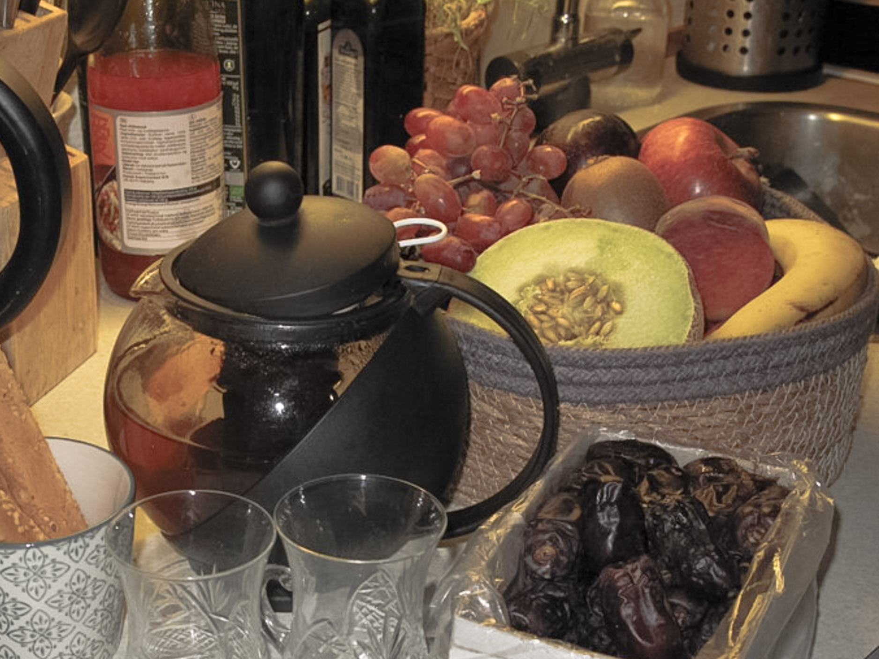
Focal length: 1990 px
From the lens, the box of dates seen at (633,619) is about 66.6 cm away.
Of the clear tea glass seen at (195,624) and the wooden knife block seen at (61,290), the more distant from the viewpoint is the wooden knife block.
